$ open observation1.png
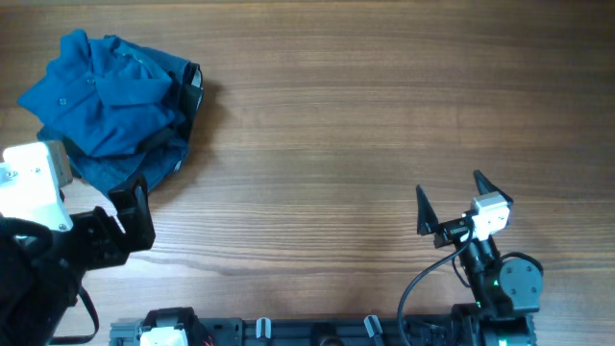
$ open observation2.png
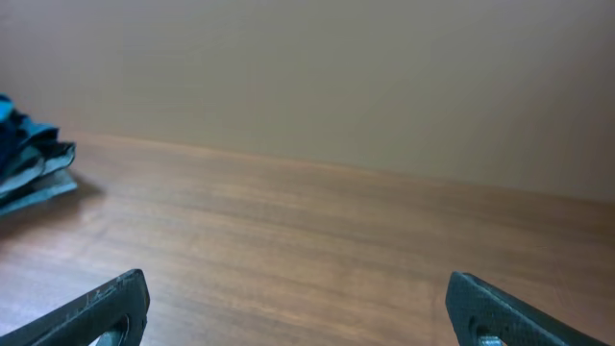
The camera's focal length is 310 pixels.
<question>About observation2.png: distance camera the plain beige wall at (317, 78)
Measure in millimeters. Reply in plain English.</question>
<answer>The camera sees the plain beige wall at (317, 78) at a depth of 573 mm.</answer>
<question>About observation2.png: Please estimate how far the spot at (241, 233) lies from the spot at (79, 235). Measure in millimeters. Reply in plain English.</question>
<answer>The Euclidean distance from the spot at (241, 233) to the spot at (79, 235) measures 220 mm.</answer>
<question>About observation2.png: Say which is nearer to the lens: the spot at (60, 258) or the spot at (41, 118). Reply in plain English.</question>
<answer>Of the spot at (60, 258) and the spot at (41, 118), the one in front from the camera's view is the spot at (60, 258).</answer>
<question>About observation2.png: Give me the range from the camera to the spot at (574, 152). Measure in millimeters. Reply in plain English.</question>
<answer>Measured from the camera, the spot at (574, 152) is 520 mm away.</answer>
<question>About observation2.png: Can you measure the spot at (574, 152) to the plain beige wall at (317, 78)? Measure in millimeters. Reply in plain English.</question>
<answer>The Euclidean distance from the spot at (574, 152) to the plain beige wall at (317, 78) measures 457 mm.</answer>
